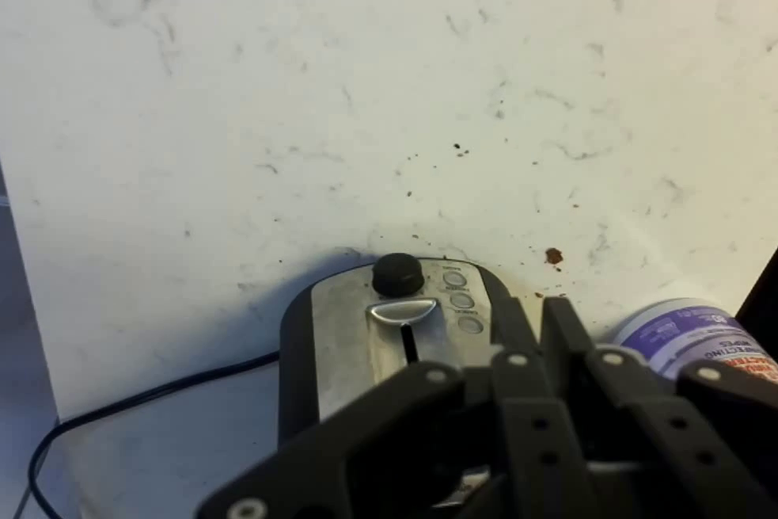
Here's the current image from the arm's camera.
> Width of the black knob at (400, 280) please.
2.7cm
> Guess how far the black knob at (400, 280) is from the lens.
31.5cm
